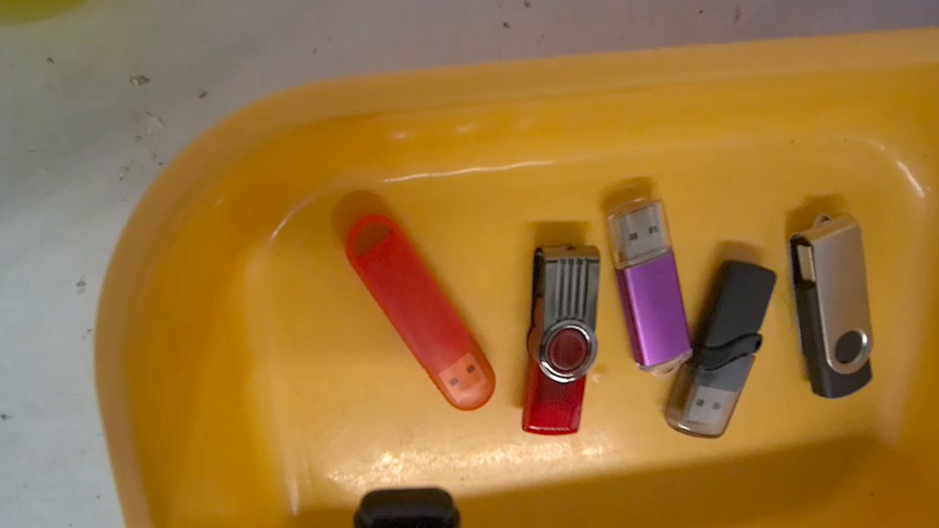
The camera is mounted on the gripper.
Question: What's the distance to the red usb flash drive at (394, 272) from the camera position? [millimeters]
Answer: About 149 millimeters from the camera.

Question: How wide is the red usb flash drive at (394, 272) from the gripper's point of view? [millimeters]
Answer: 17 millimeters

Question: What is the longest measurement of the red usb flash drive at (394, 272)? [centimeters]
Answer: I make the red usb flash drive at (394, 272) about 6.4 centimeters.

